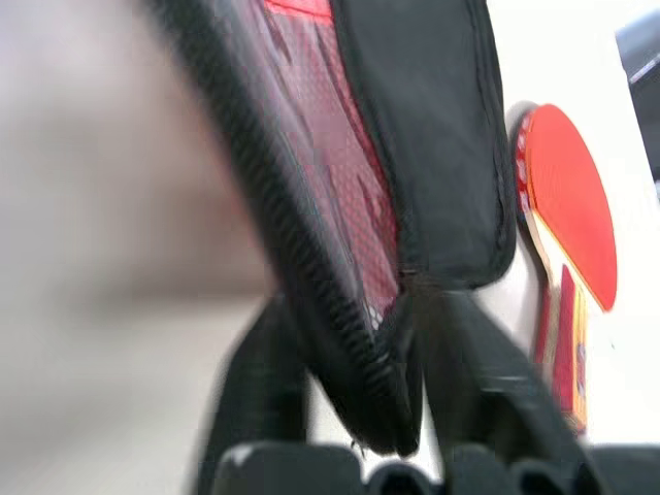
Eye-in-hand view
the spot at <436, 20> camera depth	8.8 inches
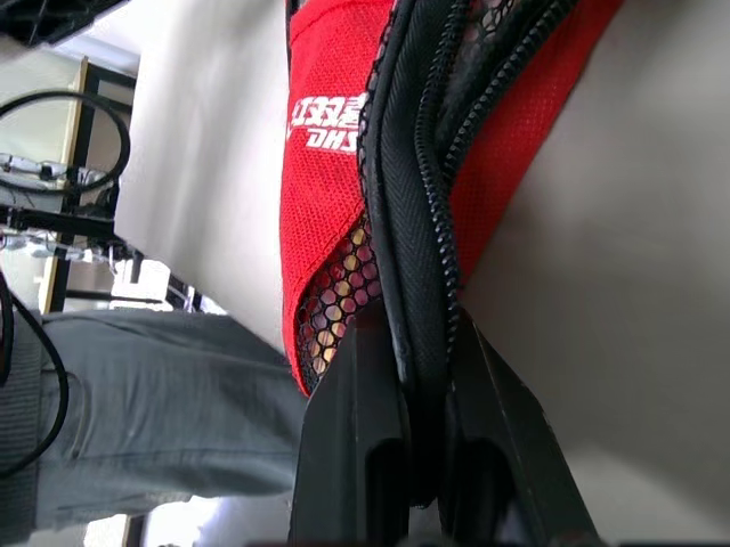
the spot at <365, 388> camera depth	2.5 inches
